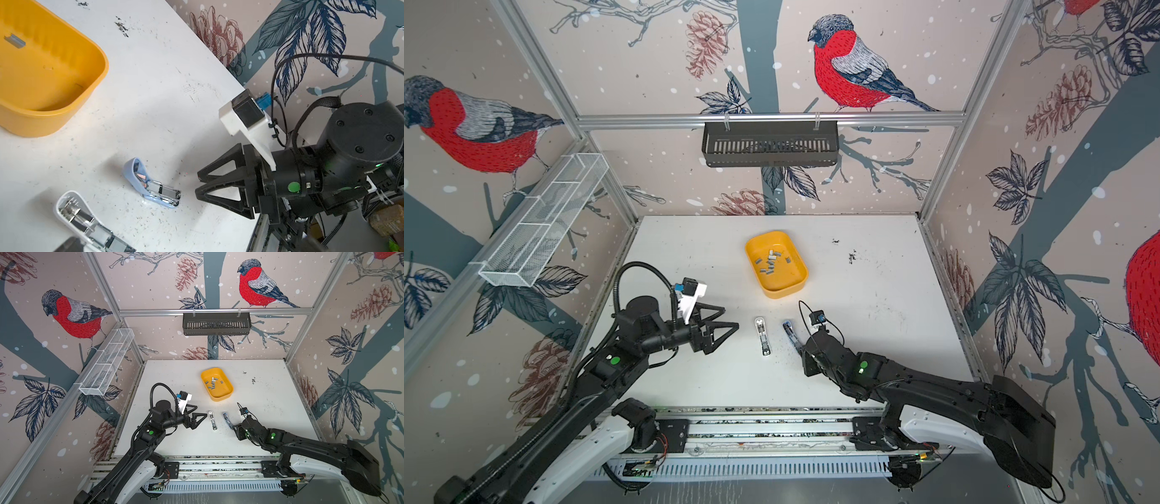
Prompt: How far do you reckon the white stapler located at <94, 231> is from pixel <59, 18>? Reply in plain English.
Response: The distance separating the white stapler located at <94, 231> and pixel <59, 18> is roughly 11.2 in.

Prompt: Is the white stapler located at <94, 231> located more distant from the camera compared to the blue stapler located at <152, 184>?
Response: No

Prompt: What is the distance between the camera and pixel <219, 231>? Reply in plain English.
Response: The depth of pixel <219, 231> is 14.2 in.

